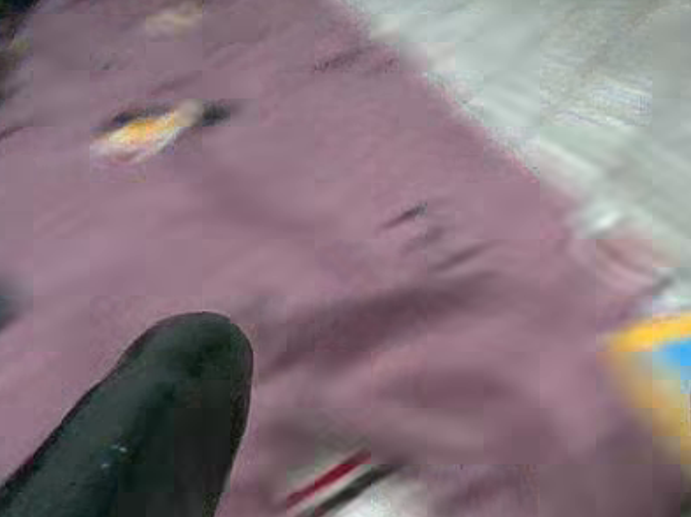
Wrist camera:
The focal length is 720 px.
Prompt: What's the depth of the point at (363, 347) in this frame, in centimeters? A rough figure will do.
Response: 25 cm.

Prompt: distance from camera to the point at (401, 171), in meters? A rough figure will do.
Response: 0.51 m.

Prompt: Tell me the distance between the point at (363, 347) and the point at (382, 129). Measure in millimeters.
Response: 369 mm.

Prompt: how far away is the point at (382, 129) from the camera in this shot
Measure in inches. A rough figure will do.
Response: 23 in.

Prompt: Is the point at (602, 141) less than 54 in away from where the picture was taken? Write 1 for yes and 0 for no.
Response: 1

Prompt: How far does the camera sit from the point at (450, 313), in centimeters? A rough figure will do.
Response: 27 cm.

